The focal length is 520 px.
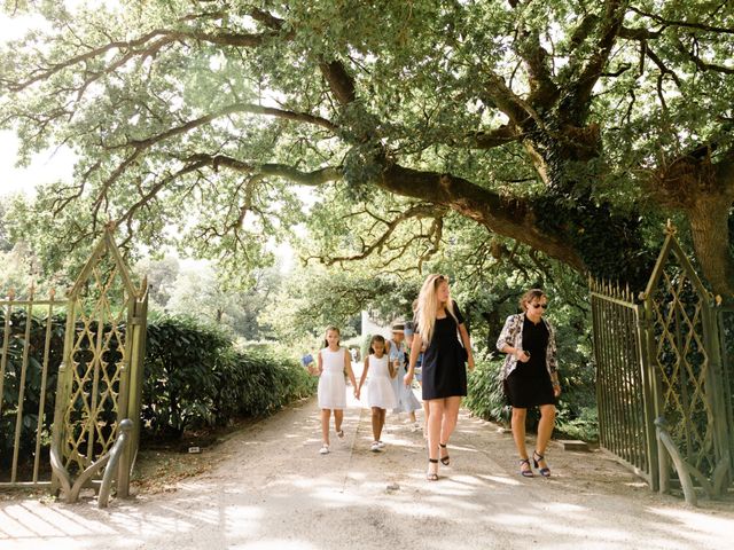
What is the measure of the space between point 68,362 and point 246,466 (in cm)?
255

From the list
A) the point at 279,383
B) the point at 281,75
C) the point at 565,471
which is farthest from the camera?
the point at 279,383

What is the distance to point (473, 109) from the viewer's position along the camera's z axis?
383 inches

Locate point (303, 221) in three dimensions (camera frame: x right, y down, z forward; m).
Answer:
(-1.84, -1.54, 15.09)

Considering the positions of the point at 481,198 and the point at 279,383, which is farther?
the point at 279,383

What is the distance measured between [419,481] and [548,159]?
6.00 meters

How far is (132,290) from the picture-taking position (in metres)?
5.49

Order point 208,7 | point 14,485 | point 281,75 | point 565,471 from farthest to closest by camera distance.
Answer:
point 208,7
point 281,75
point 565,471
point 14,485

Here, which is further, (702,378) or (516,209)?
(516,209)

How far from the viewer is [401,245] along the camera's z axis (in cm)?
1783

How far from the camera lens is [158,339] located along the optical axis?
309 inches

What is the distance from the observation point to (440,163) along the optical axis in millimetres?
12672

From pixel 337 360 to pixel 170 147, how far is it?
22.3ft

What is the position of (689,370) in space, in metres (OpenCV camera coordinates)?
(3.26, 0.97, 5.27)

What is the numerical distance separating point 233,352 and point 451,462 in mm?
5982

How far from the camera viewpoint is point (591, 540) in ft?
12.5

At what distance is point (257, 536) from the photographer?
13.0ft

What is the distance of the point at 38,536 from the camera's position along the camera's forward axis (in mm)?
4102

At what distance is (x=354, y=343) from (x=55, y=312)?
43.5 meters

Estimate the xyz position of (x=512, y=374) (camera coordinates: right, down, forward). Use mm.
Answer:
(1671, 1143, 6016)

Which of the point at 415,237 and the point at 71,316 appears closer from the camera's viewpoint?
the point at 71,316

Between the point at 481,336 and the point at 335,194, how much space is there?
10.3m

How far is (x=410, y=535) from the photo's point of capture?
391 centimetres
